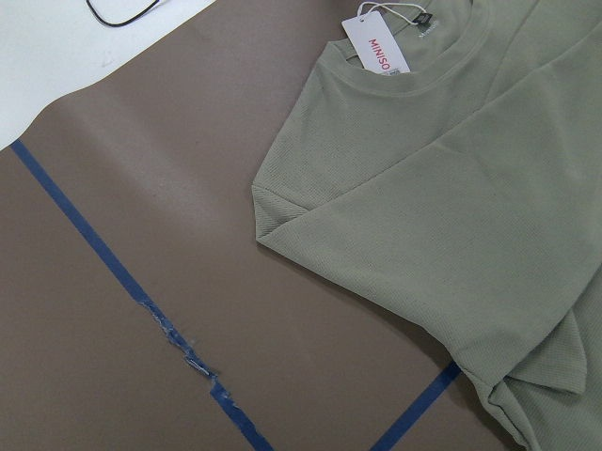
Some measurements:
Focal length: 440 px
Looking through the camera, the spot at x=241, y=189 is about 377 millimetres away.
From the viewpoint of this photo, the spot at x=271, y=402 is 320 millimetres away.
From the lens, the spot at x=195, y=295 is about 347 millimetres away.
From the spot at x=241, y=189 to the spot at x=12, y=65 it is 401 millimetres.
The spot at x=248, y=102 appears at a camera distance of 407 millimetres.
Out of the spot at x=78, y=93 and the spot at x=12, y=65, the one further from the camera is the spot at x=12, y=65.
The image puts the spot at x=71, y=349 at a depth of 334 millimetres.
